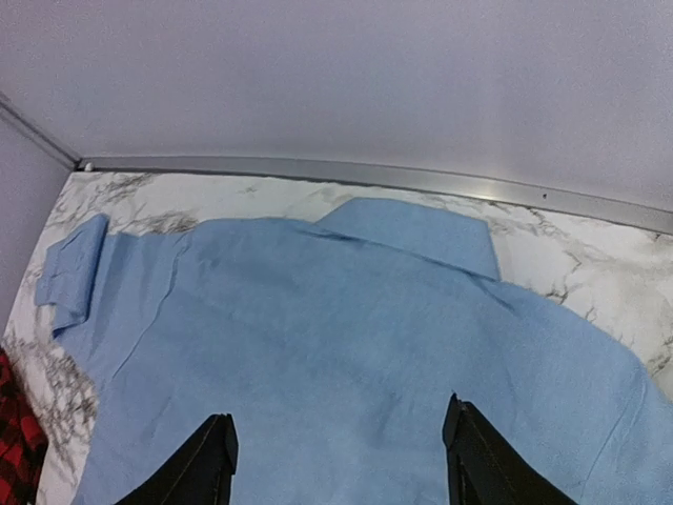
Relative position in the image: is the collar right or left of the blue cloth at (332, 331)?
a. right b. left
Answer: a
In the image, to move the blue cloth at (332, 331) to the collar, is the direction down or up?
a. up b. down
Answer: a
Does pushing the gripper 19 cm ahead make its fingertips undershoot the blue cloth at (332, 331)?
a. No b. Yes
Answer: a
